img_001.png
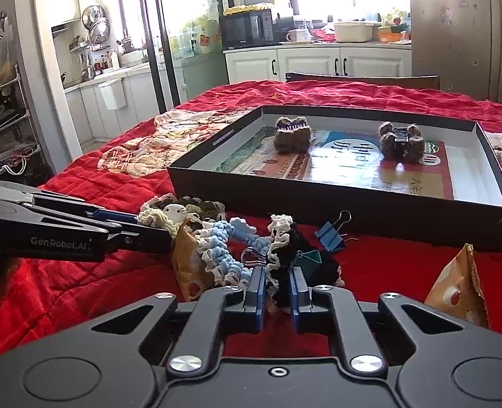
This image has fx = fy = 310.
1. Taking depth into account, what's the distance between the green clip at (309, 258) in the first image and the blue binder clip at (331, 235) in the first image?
about 9.1 cm
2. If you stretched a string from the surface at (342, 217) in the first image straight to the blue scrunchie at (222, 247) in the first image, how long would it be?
about 10.5 cm
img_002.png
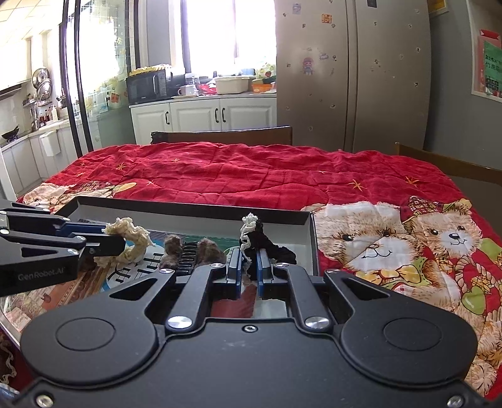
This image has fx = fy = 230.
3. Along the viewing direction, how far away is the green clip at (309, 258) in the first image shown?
about 14.9 cm
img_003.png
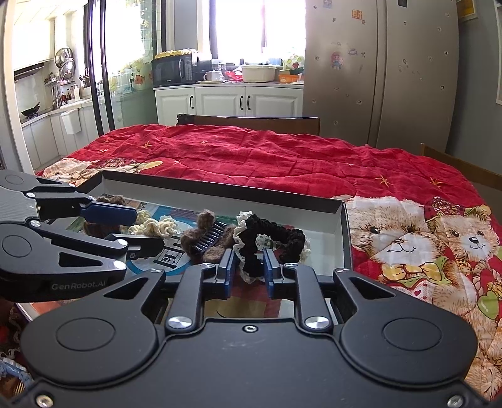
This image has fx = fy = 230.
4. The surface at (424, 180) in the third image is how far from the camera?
about 32.4 cm
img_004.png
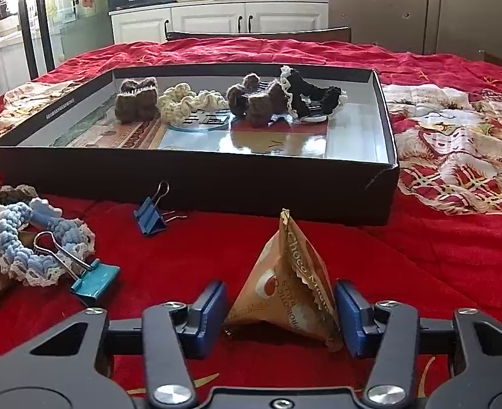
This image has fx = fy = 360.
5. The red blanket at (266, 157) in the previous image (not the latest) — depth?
about 39.1 cm
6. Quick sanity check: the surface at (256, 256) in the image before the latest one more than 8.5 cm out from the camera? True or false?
true
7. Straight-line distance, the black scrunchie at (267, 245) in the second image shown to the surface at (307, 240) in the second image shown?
about 9.9 cm
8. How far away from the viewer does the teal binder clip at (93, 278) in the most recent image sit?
about 17.1 cm
